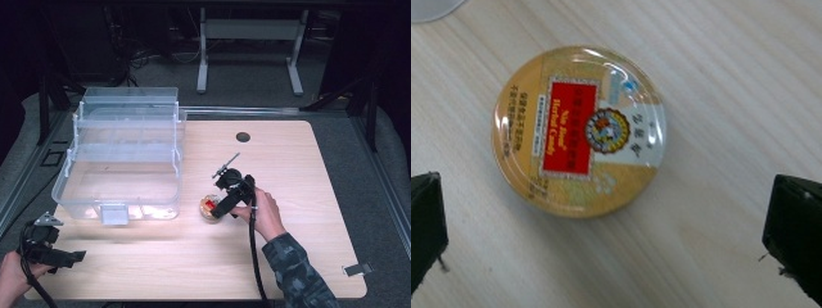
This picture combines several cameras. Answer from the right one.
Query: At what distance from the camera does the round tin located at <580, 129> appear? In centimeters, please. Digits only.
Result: 13
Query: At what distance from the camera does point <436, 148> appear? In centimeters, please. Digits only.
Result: 15
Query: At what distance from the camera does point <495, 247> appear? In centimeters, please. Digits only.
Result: 14
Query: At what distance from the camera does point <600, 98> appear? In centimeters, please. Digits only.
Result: 14
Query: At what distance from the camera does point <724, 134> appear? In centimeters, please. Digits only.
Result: 16
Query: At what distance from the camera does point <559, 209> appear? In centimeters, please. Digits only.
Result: 13
